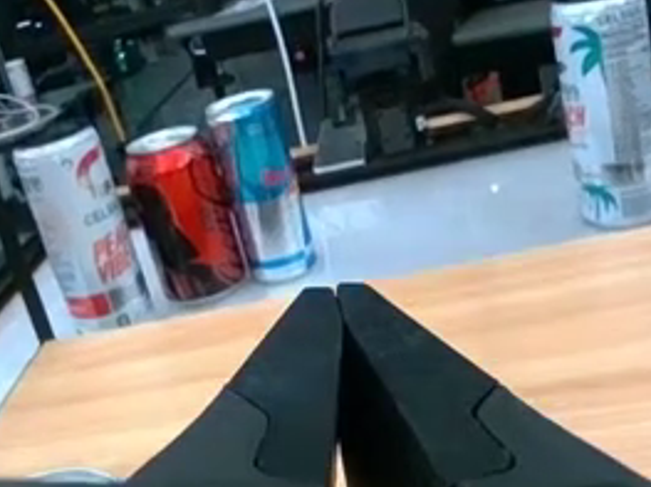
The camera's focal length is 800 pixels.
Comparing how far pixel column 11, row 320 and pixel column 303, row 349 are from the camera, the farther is pixel column 11, row 320.
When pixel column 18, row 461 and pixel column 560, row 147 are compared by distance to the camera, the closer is pixel column 18, row 461.
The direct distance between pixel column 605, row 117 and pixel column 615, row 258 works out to 137 millimetres.
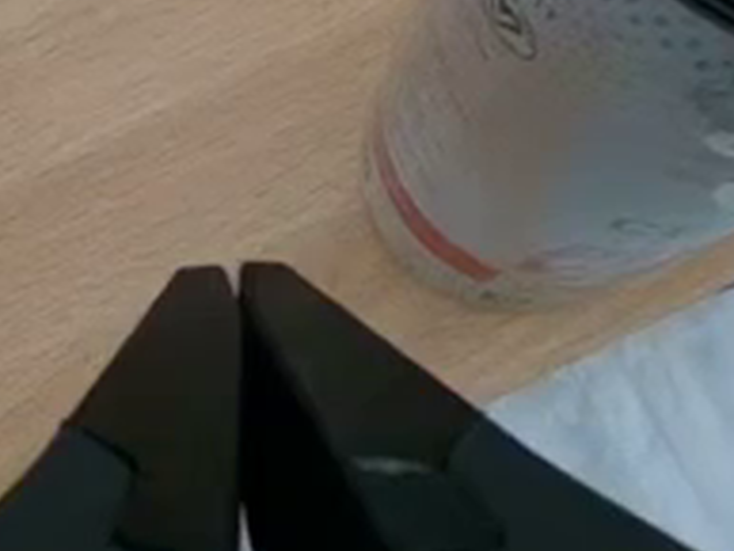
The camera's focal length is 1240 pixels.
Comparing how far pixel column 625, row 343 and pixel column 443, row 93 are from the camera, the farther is pixel column 625, row 343.
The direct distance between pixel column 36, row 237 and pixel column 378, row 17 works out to 85 millimetres.
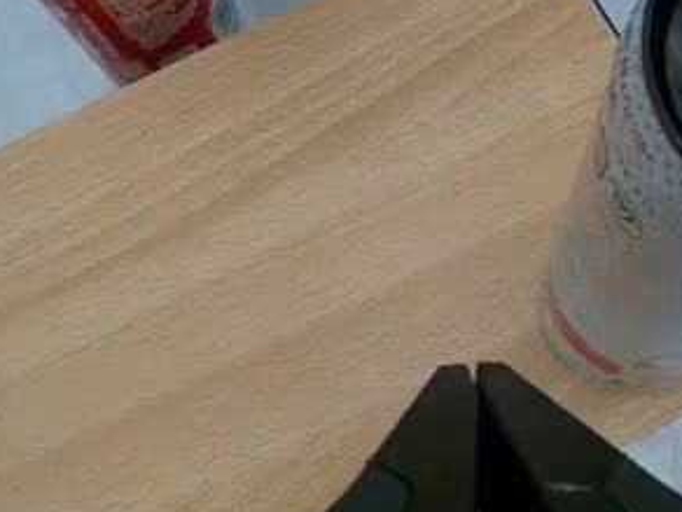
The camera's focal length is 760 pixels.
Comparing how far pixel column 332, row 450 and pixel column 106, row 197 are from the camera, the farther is pixel column 106, row 197.
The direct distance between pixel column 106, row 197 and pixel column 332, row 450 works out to 124 millimetres.
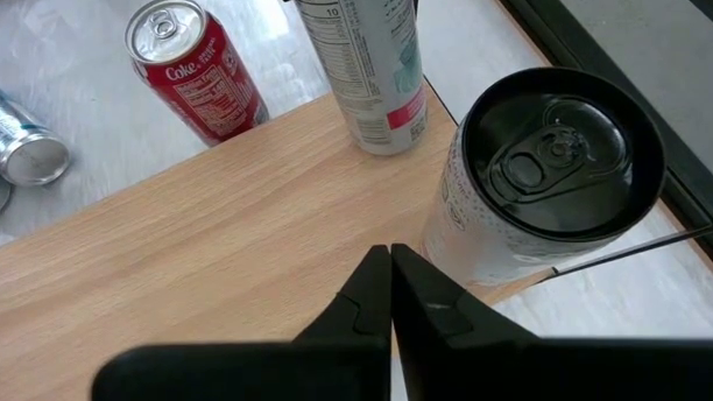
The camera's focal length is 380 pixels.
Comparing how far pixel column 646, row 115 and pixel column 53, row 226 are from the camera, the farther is pixel column 53, row 226.
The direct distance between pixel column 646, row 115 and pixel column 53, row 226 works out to 363 millimetres.
